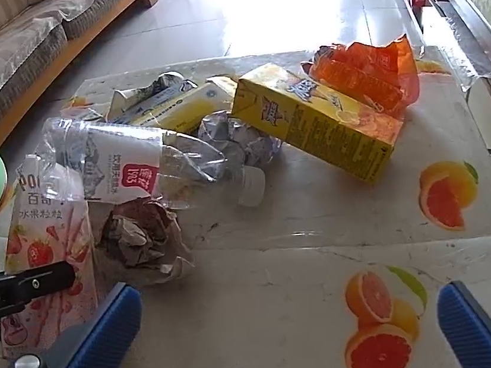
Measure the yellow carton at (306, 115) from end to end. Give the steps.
Actual size ≈ 12.7 cm
Opposite edges: (238, 83), (390, 154)
Apparent size = √((390 - 238)² + (154 - 83)²) = 168 px
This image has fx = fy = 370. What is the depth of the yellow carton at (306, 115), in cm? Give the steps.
Distance from the camera = focal length · actual size / apparent size = 370 · 12.7 / 168 = 28.0 cm
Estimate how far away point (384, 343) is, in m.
0.204
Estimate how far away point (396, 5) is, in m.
1.593
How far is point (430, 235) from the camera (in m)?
0.250
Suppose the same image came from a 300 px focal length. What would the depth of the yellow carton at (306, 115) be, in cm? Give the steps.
Distance from the camera = focal length · actual size / apparent size = 300 · 12.7 / 168 = 22.7 cm
